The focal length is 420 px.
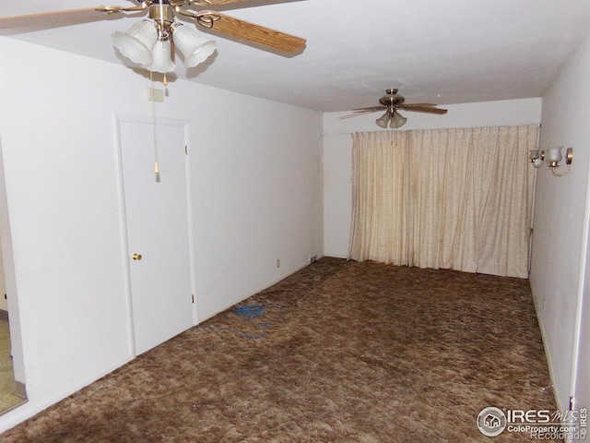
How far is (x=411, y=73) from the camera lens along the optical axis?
363cm

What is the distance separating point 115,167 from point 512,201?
4944mm

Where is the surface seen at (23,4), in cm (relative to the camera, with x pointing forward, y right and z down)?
(195, -127, -101)

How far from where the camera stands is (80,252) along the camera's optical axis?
3.05m

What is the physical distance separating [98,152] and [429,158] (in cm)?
454

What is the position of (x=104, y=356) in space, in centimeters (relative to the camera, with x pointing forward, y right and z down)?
(331, -151, 107)

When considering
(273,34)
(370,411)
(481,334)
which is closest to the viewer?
(273,34)

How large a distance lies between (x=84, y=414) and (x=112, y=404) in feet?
0.60

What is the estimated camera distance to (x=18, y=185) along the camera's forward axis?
8.63 ft

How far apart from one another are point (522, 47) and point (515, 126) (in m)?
2.99

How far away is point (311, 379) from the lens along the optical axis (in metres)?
3.23

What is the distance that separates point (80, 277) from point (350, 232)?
451 centimetres

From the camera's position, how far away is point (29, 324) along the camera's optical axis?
2.73 metres

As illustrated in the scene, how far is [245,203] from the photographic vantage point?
491 cm

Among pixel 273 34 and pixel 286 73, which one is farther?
pixel 286 73

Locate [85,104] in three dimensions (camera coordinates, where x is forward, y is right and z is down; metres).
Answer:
(3.02, -1.52, -0.84)

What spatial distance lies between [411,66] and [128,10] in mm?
2471

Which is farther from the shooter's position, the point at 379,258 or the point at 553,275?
the point at 379,258

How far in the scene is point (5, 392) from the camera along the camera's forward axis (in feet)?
9.82

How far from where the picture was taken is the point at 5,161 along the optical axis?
2.56 m

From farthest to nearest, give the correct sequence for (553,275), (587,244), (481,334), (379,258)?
(379,258) > (481,334) > (553,275) > (587,244)

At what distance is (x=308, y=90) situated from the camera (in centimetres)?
450

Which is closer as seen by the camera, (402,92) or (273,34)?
(273,34)
